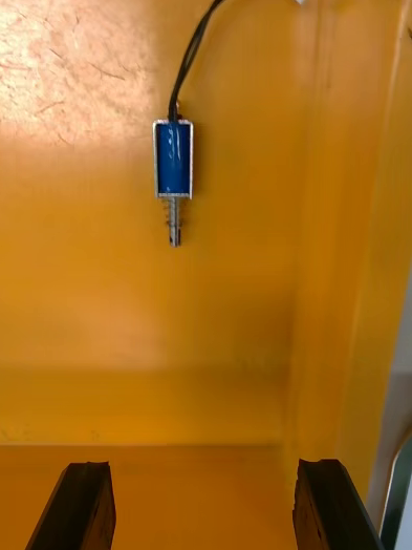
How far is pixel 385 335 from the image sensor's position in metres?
0.135

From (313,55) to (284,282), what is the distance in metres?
0.098

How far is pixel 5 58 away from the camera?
0.164 m

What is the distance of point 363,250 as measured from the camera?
0.126 metres

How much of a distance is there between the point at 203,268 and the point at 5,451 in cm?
16.1

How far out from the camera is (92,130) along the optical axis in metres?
0.174

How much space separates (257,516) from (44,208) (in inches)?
7.00

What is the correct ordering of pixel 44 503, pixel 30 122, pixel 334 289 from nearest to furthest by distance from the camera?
pixel 334 289
pixel 30 122
pixel 44 503

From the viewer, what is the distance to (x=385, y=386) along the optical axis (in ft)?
0.468

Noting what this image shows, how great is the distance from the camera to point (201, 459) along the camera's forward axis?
0.230 meters

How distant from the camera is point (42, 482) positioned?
21.8cm

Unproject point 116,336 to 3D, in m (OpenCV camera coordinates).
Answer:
(-0.046, 0.032, 0.211)

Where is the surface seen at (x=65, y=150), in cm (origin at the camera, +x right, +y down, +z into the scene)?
(-6.0, -5.3, 17.7)

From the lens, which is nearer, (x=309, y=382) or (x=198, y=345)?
(x=309, y=382)

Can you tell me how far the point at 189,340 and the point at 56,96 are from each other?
0.127m

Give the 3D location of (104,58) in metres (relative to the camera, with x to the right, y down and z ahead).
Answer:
(-0.041, -0.086, 0.164)

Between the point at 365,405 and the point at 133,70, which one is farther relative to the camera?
the point at 133,70

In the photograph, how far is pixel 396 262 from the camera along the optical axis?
0.126m

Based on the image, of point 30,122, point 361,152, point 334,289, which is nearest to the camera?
point 361,152

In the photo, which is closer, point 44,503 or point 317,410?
point 317,410

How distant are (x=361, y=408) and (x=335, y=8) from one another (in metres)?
0.145

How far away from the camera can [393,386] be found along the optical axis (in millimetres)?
224

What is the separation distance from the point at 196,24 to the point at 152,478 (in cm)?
21.6
